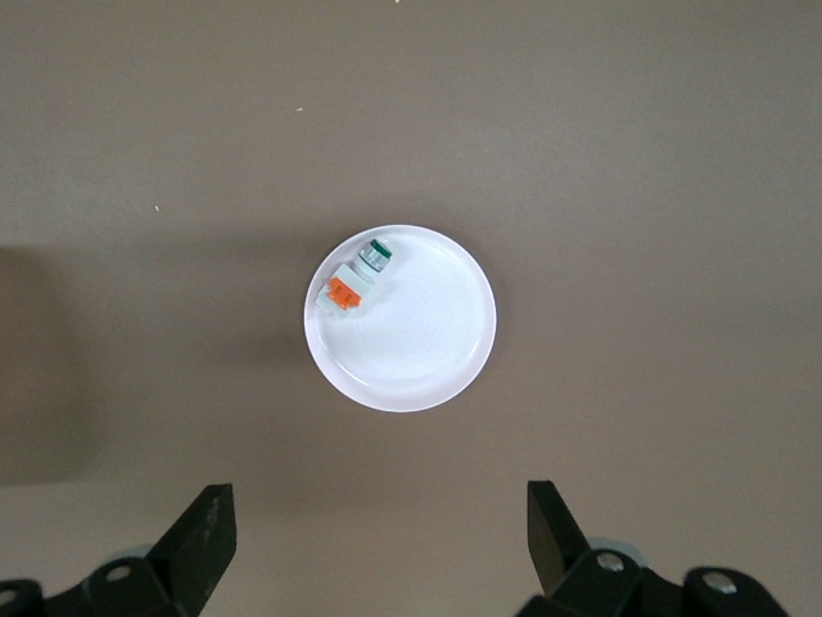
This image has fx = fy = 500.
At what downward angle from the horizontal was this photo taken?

approximately 78 degrees

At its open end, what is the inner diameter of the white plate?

approximately 6.8 inches

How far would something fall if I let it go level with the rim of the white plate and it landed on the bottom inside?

approximately 0.6 inches

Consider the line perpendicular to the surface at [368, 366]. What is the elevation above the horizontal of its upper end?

approximately 87 degrees

